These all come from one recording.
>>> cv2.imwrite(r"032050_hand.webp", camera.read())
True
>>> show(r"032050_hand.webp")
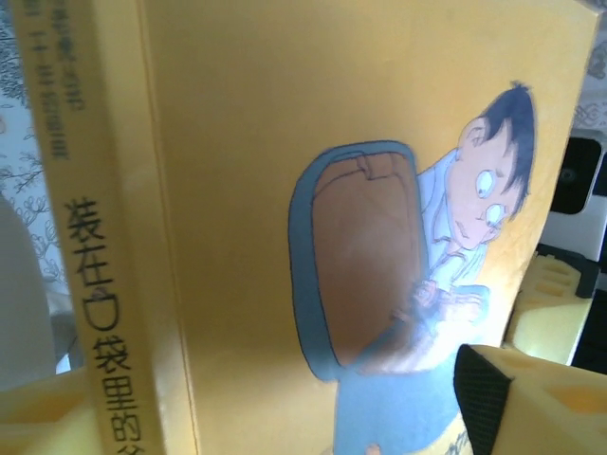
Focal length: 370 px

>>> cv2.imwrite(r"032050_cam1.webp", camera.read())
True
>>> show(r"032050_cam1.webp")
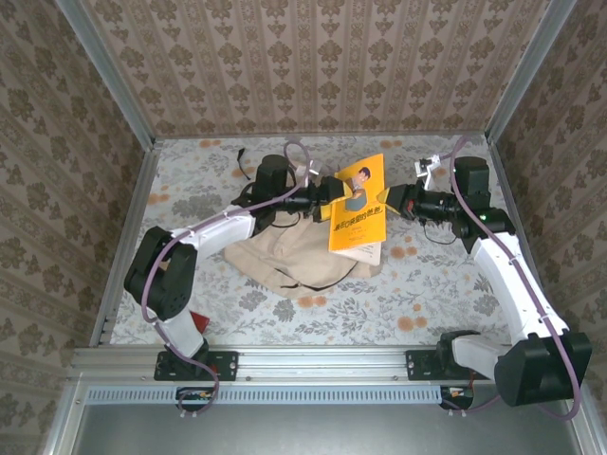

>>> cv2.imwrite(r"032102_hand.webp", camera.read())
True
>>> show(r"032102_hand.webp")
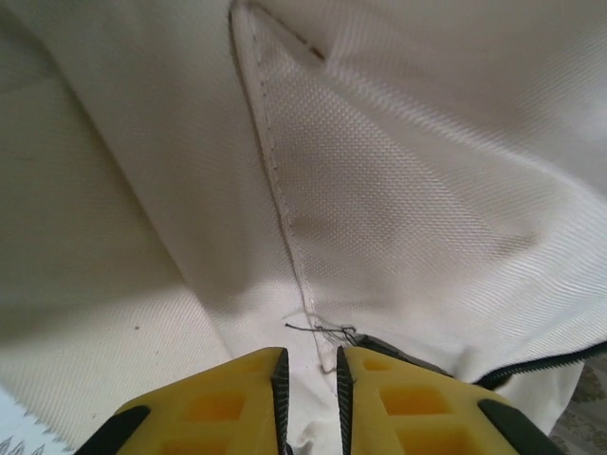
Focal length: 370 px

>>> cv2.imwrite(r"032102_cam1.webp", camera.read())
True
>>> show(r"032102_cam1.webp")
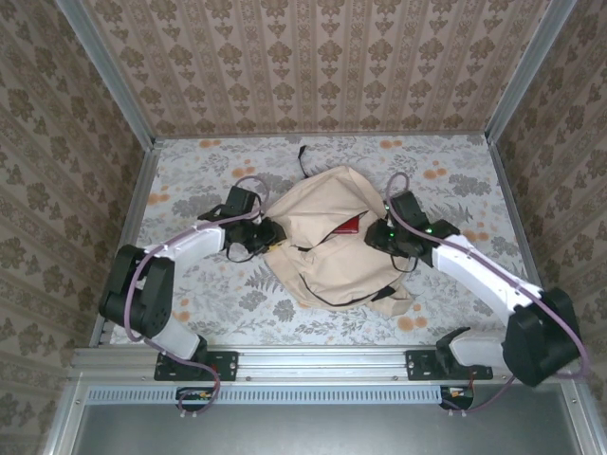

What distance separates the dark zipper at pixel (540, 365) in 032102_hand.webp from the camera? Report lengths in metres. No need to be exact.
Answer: Roughly 0.14 m.
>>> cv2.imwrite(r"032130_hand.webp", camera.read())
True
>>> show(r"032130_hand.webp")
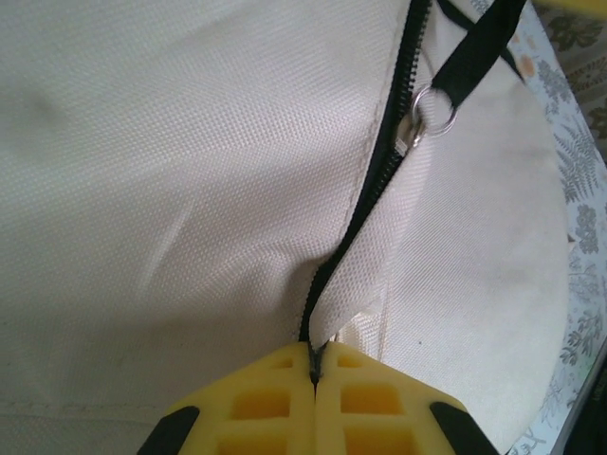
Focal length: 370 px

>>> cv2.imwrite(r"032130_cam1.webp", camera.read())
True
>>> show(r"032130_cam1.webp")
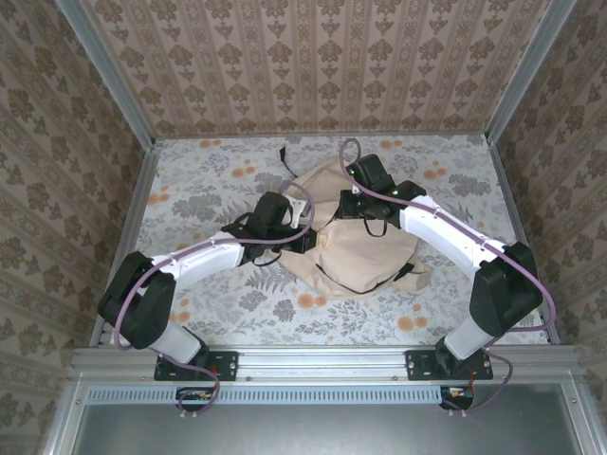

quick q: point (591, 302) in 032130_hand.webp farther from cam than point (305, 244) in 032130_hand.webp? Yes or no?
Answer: Yes
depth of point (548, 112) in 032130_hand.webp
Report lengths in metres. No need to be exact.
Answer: Looks like 0.44 m.
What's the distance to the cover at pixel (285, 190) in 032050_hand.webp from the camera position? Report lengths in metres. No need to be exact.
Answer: The depth is 0.07 m.
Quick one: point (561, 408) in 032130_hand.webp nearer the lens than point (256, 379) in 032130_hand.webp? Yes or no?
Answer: No
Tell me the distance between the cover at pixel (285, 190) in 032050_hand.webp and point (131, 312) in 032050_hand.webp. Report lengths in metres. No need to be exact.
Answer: I get 0.03 m.
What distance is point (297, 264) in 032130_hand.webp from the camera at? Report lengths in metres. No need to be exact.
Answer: Roughly 0.10 m from the viewpoint.
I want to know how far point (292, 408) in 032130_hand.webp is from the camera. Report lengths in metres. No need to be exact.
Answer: Depth: 0.06 m.
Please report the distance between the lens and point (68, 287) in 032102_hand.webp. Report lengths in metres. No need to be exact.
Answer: It's about 0.09 m away.
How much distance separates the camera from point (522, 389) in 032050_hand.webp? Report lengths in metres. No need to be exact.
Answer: Roughly 0.07 m.
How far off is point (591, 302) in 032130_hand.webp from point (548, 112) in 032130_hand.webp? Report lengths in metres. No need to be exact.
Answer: Estimated: 0.23 m.
